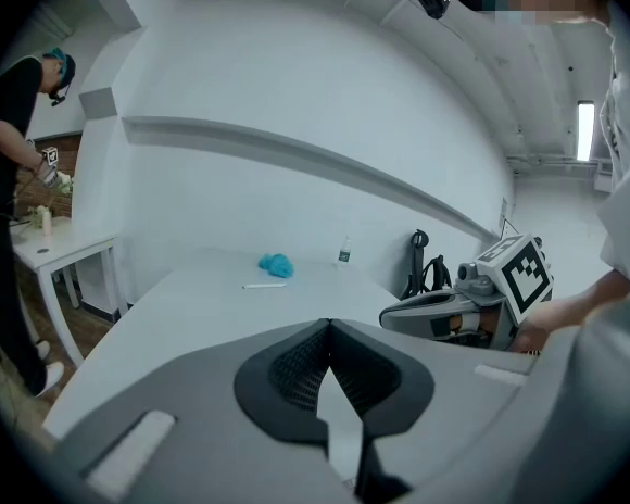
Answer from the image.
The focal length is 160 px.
Q1. Of the straw near (263, 286) and the spot at (423, 214), which has the smaller depth?
A1. Between the spot at (423, 214) and the straw near (263, 286), the nearer to the camera turns out to be the straw near (263, 286).

Q2. closer to camera: the spot at (269, 261) or the spot at (315, 176)?
A2. Looking at the spot at (269, 261) and the spot at (315, 176), what sits nearer the lens is the spot at (269, 261).

Q3. What's the camera depth reading for the spot at (336, 201)? I need it in inches.
A3. The camera sees the spot at (336, 201) at a depth of 44.0 inches.

Q4. Is the camera more than 90 inches away from the spot at (253, 247)? Write 1 for yes and 0 for no.
A4. 0

Q5. Guess how far the spot at (229, 323) is from the lens. I need it in inches.
A5. Relative to the camera, the spot at (229, 323) sits at a depth of 15.4 inches.

Q6. What's the z-distance of the spot at (306, 311) from the camera? I need it in inches.
A6. Relative to the camera, the spot at (306, 311) sits at a depth of 20.8 inches.

